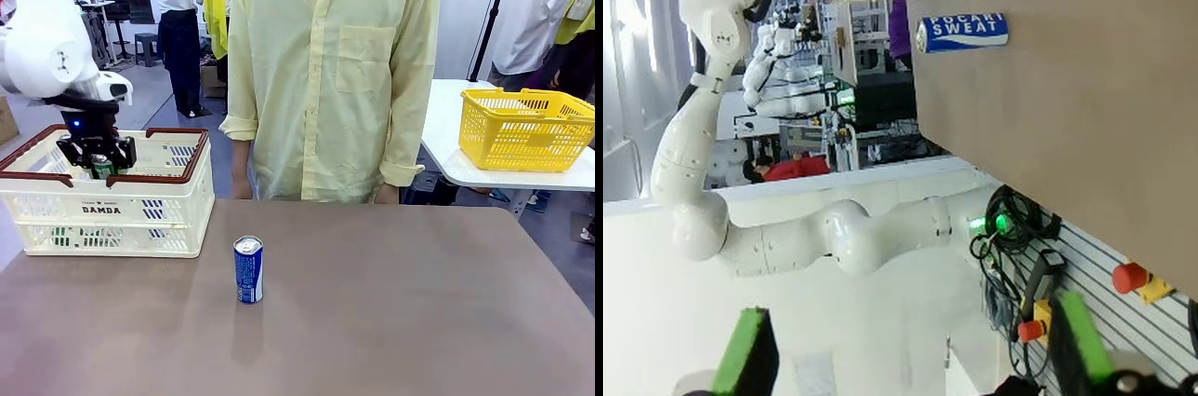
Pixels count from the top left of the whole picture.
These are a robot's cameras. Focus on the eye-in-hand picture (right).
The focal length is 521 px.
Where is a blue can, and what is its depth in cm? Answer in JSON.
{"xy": [962, 32], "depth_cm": 72.3}
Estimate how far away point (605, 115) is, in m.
3.40
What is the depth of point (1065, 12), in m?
0.59
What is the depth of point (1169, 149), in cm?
44.2
